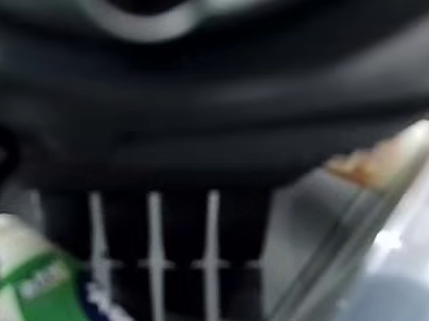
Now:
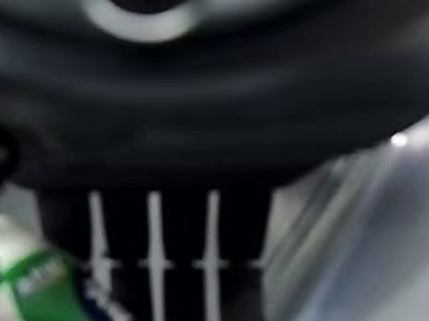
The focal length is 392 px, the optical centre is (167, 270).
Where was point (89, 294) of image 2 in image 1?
on the gripper
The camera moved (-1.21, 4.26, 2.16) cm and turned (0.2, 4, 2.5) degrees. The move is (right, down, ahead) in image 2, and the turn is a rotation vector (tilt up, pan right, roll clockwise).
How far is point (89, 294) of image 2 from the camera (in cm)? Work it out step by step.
In image 1: it moves with the camera, so can't triangulate
Depth ≈ 11.1 cm
